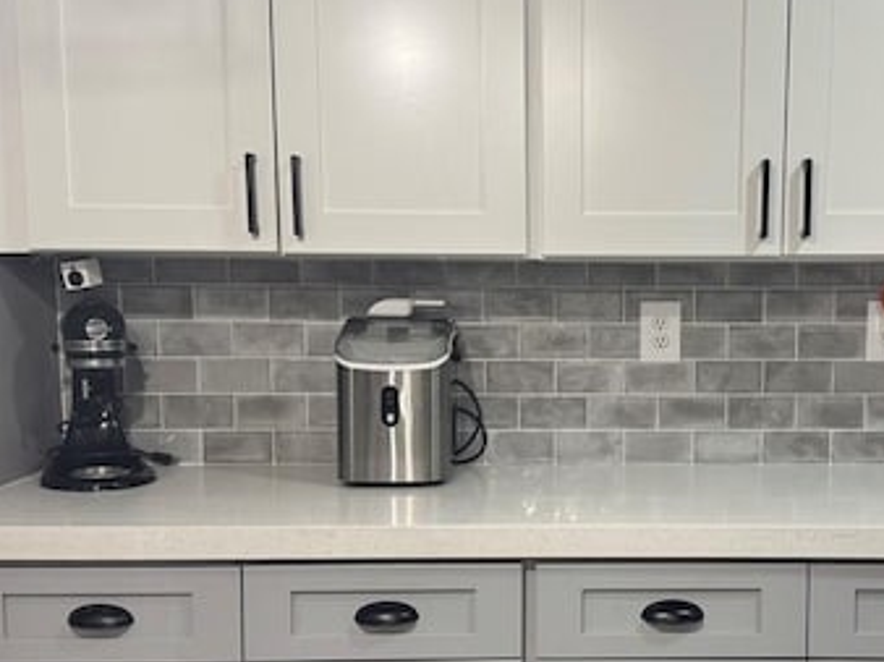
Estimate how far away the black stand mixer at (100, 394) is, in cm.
198.0
